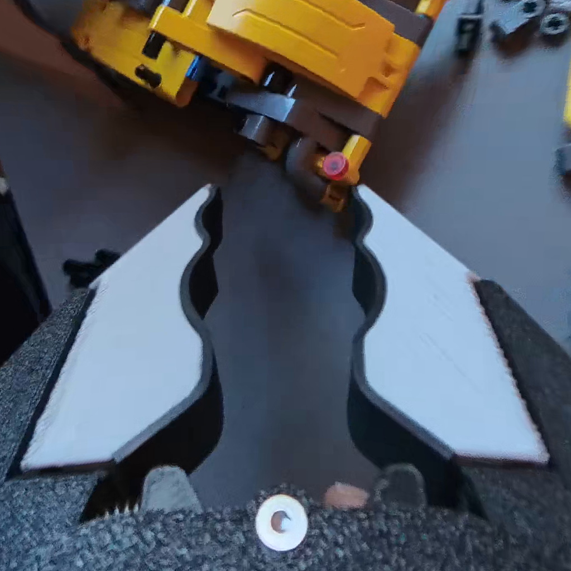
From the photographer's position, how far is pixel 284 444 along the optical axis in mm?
158

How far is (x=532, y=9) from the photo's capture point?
0.449ft

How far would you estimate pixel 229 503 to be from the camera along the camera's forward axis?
16.3 centimetres

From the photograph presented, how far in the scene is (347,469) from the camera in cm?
15.0

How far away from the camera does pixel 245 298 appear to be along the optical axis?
17.0 cm

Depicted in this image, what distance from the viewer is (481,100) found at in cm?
14.5

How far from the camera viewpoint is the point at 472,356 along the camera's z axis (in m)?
0.080

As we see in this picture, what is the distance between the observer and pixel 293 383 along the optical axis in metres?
0.159

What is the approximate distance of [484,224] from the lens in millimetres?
141
